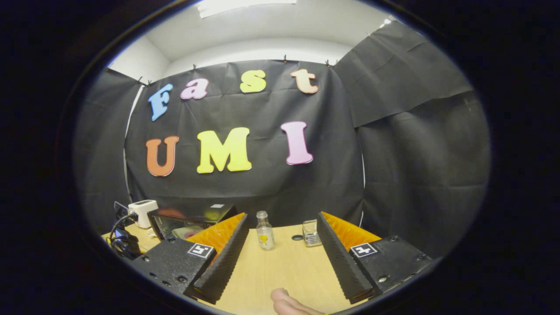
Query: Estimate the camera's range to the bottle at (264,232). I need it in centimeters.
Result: about 45.9 cm
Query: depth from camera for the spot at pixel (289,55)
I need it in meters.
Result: about 0.970 m
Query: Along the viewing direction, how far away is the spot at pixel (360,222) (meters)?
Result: about 0.808 m
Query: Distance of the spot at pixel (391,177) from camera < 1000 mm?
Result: yes
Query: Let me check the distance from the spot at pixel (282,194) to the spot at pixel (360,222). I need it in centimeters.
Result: about 62.9 cm
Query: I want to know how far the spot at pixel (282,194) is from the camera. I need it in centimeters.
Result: about 82.2 cm
